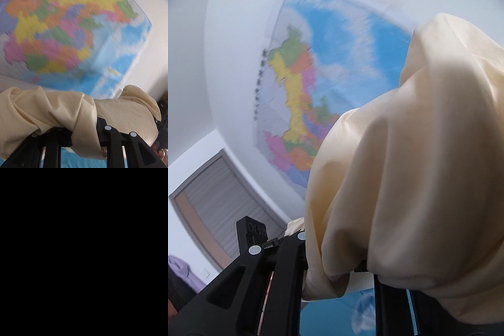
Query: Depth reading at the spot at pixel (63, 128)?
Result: 8.0 cm.
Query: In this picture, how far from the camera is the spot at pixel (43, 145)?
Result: 6.6 cm.
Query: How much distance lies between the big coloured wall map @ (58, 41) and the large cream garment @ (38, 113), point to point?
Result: 26.9 cm.
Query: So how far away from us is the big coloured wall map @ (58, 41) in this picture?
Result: 26.9 cm.
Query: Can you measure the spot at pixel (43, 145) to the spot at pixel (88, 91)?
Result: 39.0 cm.
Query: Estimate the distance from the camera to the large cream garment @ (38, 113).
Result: 7.6 cm.
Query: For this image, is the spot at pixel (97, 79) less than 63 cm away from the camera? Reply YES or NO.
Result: YES.
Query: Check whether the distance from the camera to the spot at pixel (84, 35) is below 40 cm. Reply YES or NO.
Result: YES.
